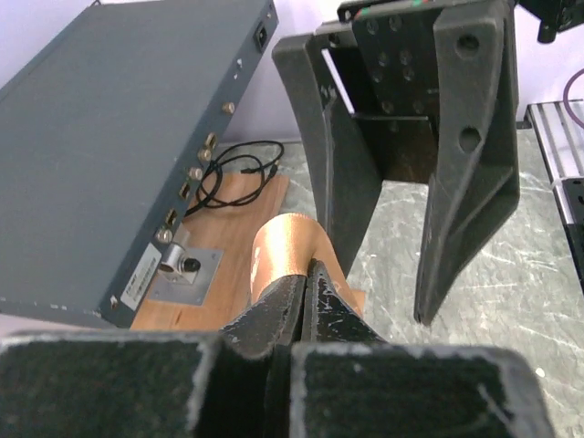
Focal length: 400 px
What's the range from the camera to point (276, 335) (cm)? Close to 7.9 cm.
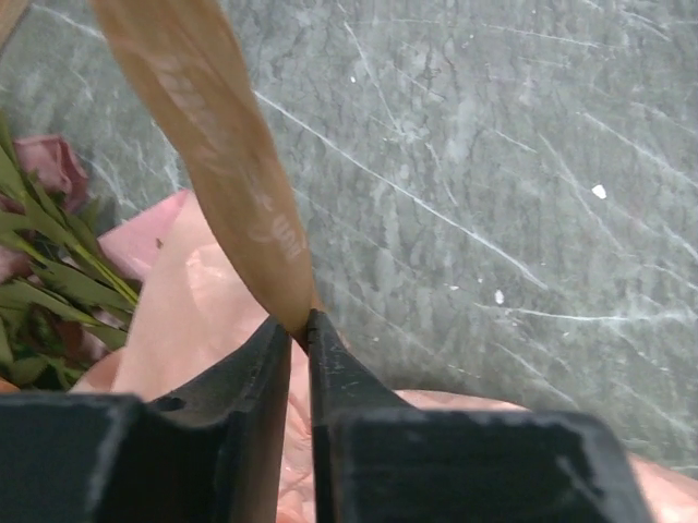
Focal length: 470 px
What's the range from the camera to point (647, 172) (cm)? Close to 33.5 cm.
